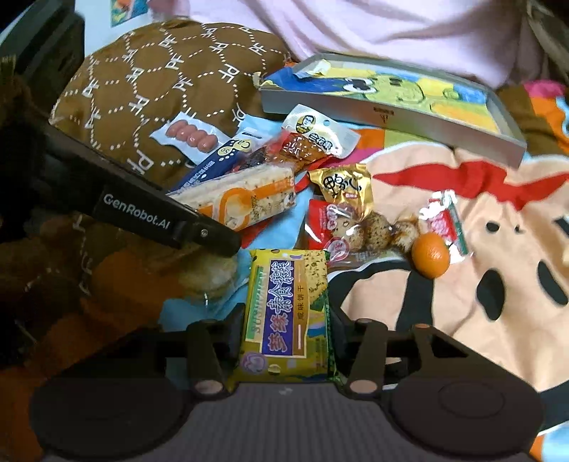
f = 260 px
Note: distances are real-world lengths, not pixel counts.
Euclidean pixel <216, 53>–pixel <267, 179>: 0.293 meters
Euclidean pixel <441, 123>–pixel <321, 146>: 0.139 meters
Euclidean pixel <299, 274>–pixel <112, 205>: 0.105 meters
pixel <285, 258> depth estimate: 0.162 meters
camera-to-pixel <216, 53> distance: 0.315 meters
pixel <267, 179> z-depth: 0.191 meters
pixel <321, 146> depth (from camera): 0.254 meters
